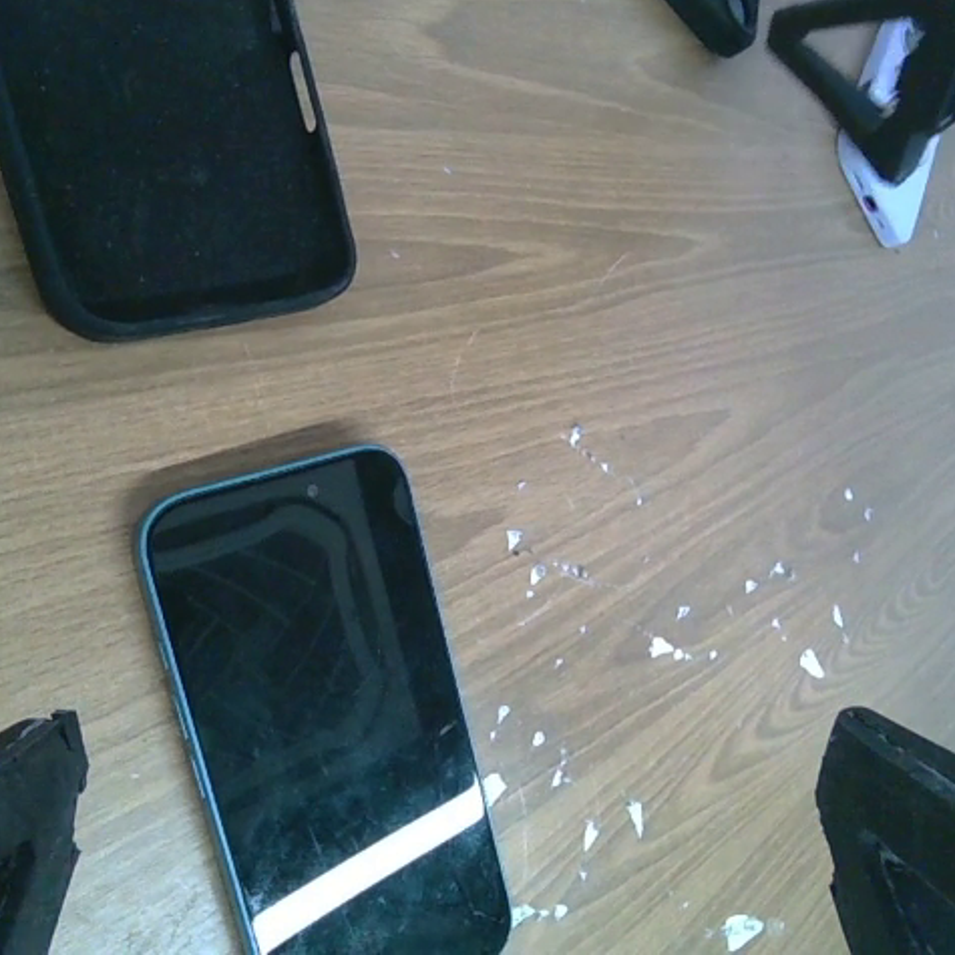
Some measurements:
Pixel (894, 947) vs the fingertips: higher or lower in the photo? lower
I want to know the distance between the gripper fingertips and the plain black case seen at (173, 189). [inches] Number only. 5.7
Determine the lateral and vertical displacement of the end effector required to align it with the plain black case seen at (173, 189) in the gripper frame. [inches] left by 2.4 and up by 2.2
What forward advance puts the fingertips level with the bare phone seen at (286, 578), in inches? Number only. 3.4
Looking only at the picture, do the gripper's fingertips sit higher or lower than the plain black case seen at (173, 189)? lower
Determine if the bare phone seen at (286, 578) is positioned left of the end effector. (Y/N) Y
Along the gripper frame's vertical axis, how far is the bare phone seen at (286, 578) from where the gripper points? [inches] down by 1.1
